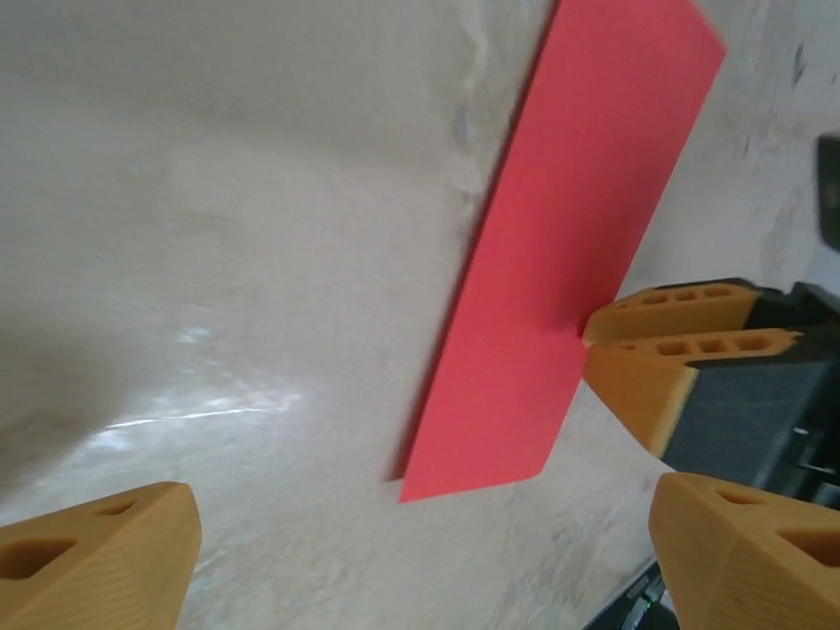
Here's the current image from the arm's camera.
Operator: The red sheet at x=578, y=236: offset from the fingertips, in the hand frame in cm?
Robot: 6.3 cm right / 0.9 cm up / 12.8 cm forward
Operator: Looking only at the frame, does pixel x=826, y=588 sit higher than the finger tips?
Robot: no
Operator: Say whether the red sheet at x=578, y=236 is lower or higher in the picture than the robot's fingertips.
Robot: higher
